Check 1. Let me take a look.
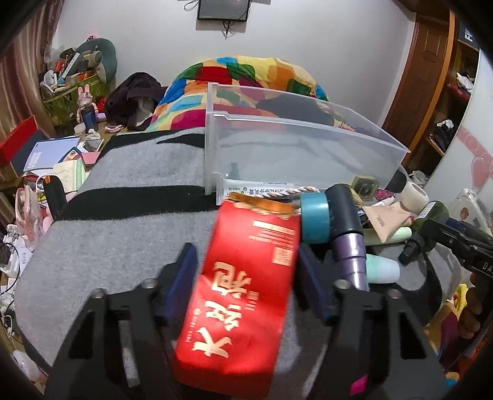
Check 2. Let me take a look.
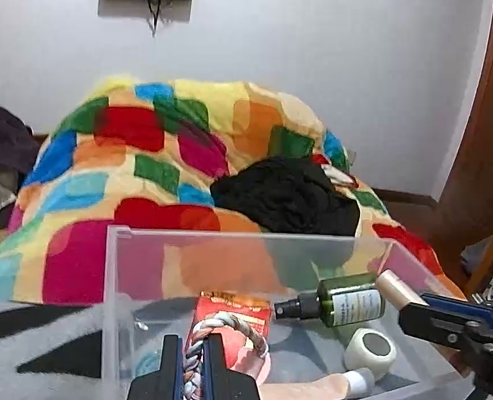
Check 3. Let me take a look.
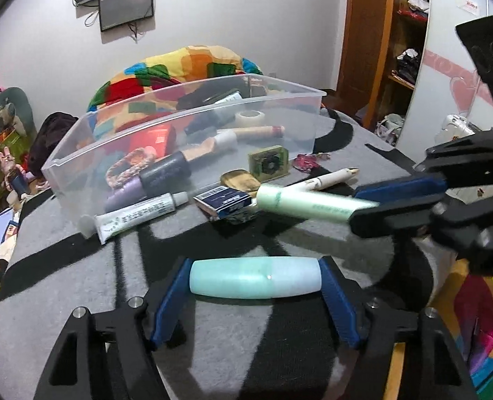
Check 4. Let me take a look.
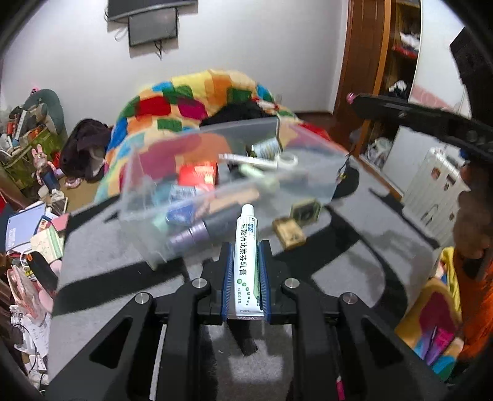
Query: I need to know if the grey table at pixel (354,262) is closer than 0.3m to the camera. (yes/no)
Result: Yes.
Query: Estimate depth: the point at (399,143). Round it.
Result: Depth: 0.98m.
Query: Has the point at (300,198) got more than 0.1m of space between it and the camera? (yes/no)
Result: Yes.
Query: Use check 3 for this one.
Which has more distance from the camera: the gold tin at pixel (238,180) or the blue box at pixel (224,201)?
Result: The gold tin is farther.
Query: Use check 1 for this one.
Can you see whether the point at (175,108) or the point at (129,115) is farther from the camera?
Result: The point at (129,115) is the farther one.
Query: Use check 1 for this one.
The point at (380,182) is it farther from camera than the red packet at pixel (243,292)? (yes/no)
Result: Yes.
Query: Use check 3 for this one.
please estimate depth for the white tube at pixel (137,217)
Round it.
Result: Approximately 0.15m.
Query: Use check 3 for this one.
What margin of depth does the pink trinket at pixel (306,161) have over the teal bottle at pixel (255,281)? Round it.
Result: Around 0.10m, I think.
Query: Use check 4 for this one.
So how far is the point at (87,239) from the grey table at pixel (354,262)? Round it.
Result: The distance is about 0.33m.
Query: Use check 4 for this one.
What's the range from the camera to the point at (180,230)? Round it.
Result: Its depth is about 0.16m.
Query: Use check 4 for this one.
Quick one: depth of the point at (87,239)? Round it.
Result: Roughly 0.18m from the viewpoint.
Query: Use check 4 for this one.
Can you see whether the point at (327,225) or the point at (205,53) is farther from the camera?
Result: The point at (205,53) is more distant.
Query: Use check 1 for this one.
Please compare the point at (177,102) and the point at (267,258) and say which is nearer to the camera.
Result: The point at (267,258), I think.
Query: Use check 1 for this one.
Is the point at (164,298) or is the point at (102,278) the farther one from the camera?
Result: The point at (102,278) is further away.
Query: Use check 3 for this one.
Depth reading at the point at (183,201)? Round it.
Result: The depth is 0.17m.
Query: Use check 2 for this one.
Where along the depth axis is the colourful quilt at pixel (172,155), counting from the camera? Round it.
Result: That's 0.76m.
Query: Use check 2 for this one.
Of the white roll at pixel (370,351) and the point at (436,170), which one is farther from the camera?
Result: The point at (436,170).
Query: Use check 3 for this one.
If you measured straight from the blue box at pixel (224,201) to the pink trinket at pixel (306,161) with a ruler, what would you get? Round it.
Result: I'd say 0.10m.
